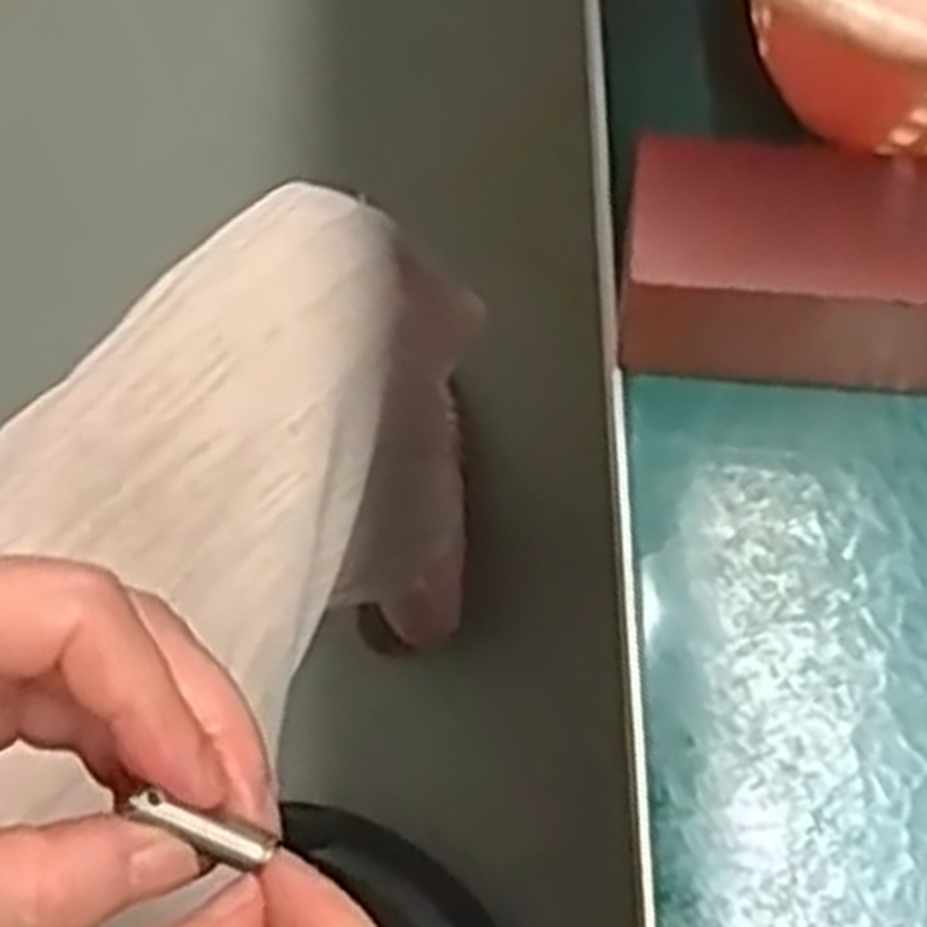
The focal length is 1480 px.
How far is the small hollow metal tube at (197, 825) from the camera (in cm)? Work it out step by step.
Edges: (119, 803), (272, 859)
Physical span ≈ 2.7 cm
Apparent span = sqrt((272 - 119)^2 + (859 - 803)^2) = 163 px
Distance = focal length * physical span / apparent span = 1480 * 2.7 / 163 = 24.5 cm
